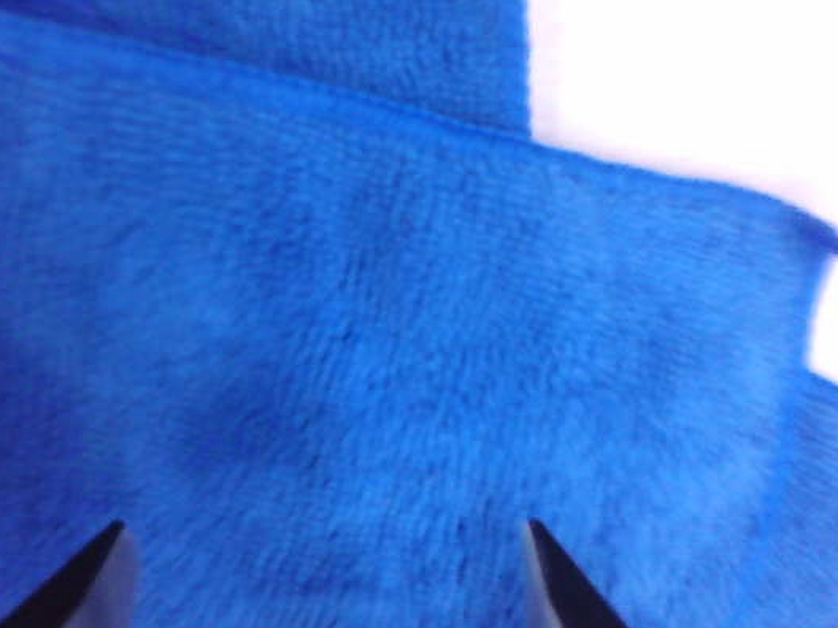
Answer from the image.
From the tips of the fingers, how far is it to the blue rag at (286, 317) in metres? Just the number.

0.033

